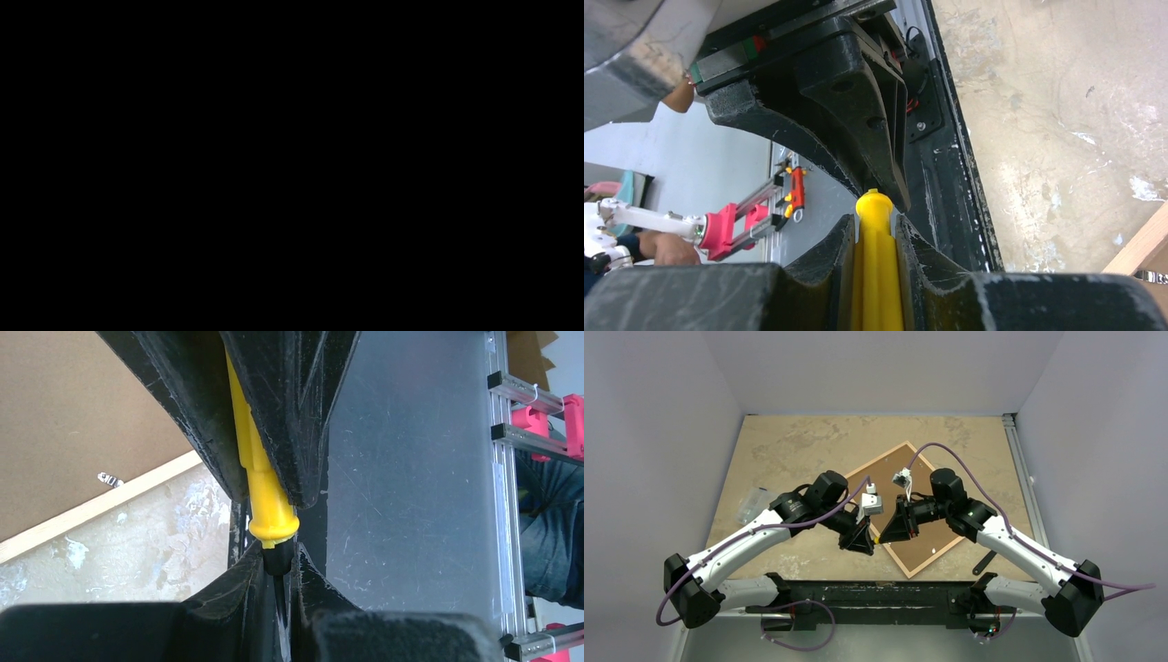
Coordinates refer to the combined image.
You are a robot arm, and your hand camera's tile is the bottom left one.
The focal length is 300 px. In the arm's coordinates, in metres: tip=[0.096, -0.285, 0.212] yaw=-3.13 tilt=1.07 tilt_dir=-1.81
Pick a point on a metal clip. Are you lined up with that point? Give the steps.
Metal clip: pixel (109, 479)
Spot straight below the gripper: (212, 549)
Gap right in the image ≈ -0.103 m
Gap up in the image ≈ 0.066 m
Image right, in the arm's axes = (cos(yaw), sin(yaw)) = (cos(-3.13), sin(-3.13)) = (-1.000, -0.012)
Image up, in the arm's axes = (-sin(yaw), cos(yaw)) = (0.012, -1.000)
Move = gap right × image right + gap up × image up = -0.103 × (-1.000, -0.012) + 0.066 × (0.012, -1.000) = (0.104, -0.065) m
New position = tip + move = (0.096, -0.285) + (0.104, -0.065) = (0.200, -0.350) m
Length of the move = √(0.104² + (-0.065)²) = 0.123 m
Lined up (within 0.02 m)? 0.123 ≥ 0.02, so no
